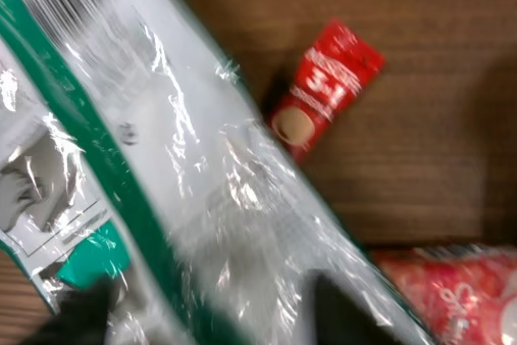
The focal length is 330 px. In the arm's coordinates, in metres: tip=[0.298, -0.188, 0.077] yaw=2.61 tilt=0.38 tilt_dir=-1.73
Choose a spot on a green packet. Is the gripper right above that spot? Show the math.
Green packet: at (115, 163)
Where the gripper would land: (226, 241)
Gap right in the image ≈ -0.049 m
Gap up in the image ≈ 0.033 m
Image right, in the arm's axes = (cos(yaw), sin(yaw)) = (cos(2.61), sin(2.61)) = (-0.862, 0.507)
Image up, in the arm's axes = (-sin(yaw), cos(yaw)) = (-0.507, -0.862)
Move = gap right × image right + gap up × image up = -0.049 × (-0.862, 0.507) + 0.033 × (-0.507, -0.862) = (0.026, -0.053) m
Goal = tip + move = (0.298, -0.188) + (0.026, -0.053) = (0.324, -0.241) m
Distance to move = √(0.026² + (-0.053)²) = 0.059 m
Lined up (within 0.02 m)? 0.059 ≥ 0.02, so no
